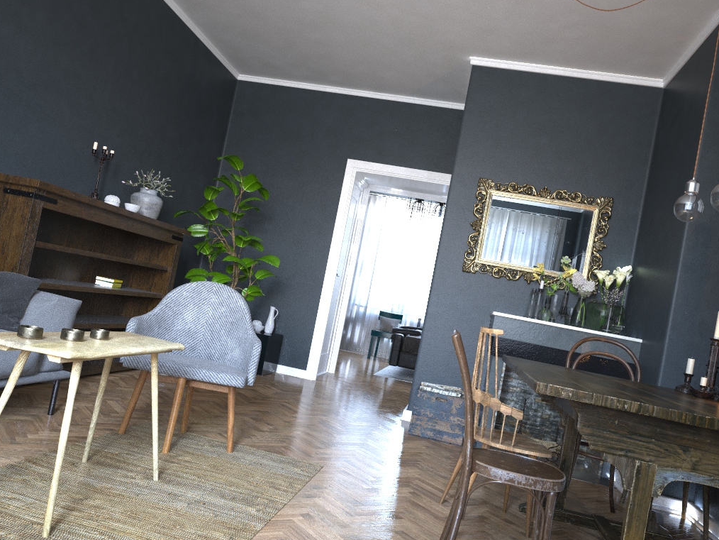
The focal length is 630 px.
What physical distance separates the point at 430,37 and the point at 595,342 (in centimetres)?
264

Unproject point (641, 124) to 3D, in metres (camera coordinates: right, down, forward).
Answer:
(2.20, -1.14, 4.94)

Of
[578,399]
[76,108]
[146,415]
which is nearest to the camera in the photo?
[578,399]

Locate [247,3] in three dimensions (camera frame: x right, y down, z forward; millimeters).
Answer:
(-882, -2099, 4998)

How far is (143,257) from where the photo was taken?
525 centimetres

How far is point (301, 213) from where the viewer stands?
6.52 m

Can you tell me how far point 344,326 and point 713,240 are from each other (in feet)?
25.3

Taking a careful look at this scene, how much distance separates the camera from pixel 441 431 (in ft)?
14.5

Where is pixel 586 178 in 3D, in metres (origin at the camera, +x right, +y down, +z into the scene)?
(1.79, -0.72, 4.97)

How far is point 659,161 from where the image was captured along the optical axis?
15.3ft

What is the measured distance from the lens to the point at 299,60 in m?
6.00

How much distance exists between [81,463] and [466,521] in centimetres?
163

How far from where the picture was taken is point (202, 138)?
6.20 metres

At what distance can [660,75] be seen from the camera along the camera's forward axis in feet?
15.9

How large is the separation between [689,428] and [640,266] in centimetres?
302

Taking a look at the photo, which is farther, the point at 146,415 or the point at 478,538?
the point at 146,415

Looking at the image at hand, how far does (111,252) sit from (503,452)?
145 inches

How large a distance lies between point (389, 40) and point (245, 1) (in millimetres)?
1177

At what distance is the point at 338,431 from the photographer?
4.11 m

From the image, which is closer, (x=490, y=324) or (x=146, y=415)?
(x=146, y=415)

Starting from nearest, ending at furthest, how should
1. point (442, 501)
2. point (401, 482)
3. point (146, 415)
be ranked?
point (442, 501), point (401, 482), point (146, 415)

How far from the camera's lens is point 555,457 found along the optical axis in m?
4.52

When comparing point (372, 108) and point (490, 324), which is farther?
point (372, 108)
